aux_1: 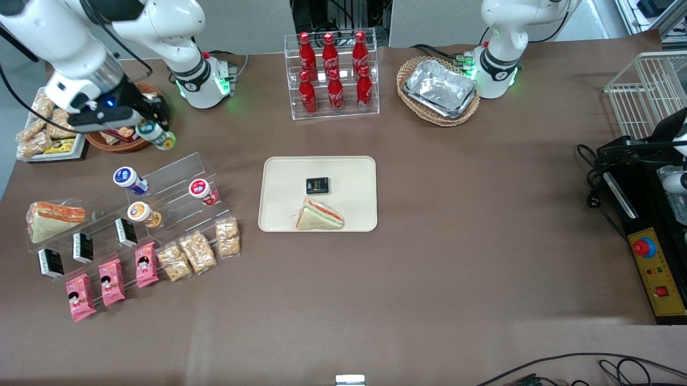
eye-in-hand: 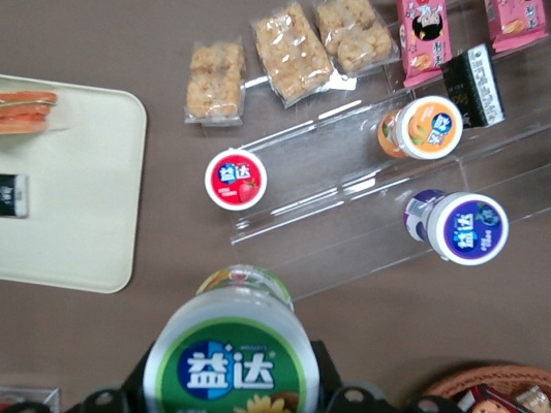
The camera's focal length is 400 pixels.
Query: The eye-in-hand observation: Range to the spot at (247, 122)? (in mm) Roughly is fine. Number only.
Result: 516
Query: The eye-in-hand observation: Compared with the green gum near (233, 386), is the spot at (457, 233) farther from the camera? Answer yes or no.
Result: yes
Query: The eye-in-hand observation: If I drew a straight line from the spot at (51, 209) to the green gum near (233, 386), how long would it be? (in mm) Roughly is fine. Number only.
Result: 499
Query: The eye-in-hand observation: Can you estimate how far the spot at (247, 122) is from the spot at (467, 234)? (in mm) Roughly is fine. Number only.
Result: 309
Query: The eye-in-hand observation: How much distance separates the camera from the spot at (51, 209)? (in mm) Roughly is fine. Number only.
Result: 522
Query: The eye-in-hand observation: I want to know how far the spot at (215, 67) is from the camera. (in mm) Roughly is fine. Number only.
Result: 477
